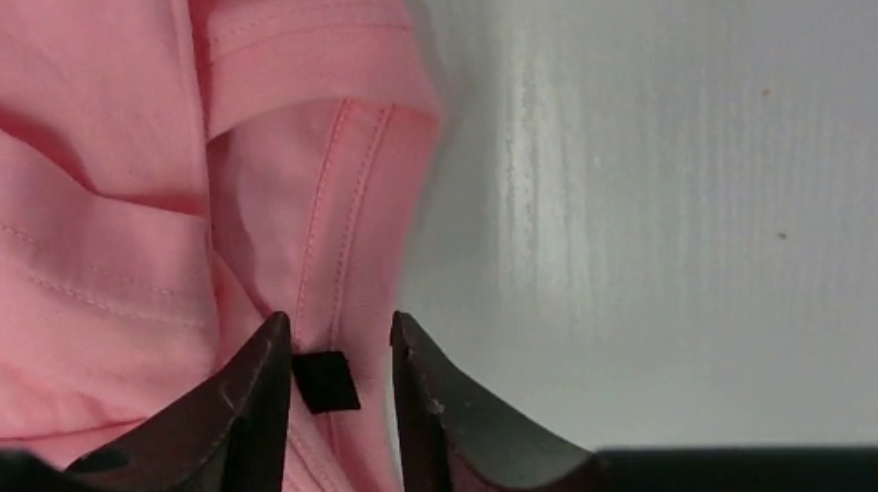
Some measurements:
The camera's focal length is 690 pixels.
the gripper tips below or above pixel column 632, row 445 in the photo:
Above.
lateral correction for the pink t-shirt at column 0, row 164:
Left.
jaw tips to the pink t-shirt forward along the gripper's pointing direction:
3.0 centimeters.
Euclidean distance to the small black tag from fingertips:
1.4 centimeters.
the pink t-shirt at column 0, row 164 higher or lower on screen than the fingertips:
Higher.
